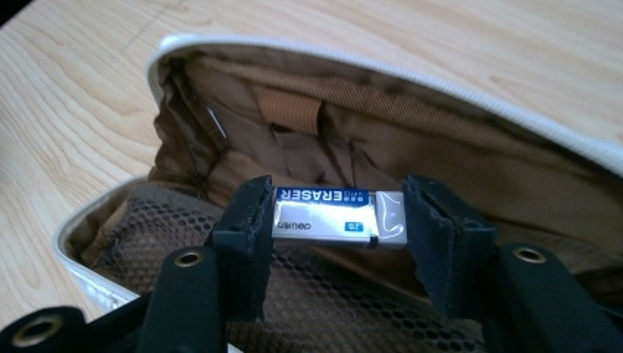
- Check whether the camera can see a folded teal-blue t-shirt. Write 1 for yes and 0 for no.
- 0
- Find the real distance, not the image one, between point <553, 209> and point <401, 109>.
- 0.060 meters.
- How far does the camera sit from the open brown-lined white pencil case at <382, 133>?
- 0.116 meters.
